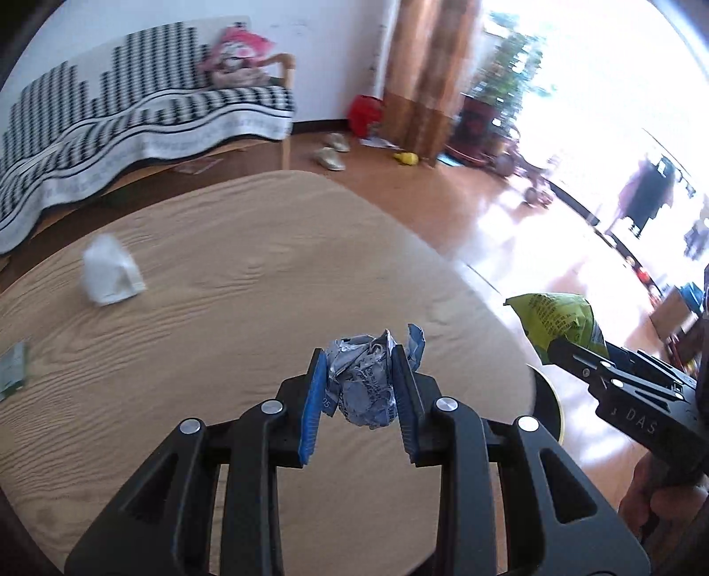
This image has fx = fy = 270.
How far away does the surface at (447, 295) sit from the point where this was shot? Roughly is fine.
~30 centimetres
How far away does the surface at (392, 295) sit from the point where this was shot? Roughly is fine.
~28 centimetres
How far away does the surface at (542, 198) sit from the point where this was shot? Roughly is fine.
~186 centimetres
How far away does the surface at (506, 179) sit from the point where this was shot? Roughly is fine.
~209 centimetres
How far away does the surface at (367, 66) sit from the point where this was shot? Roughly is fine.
~168 centimetres
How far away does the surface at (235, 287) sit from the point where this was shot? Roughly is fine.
~25 centimetres
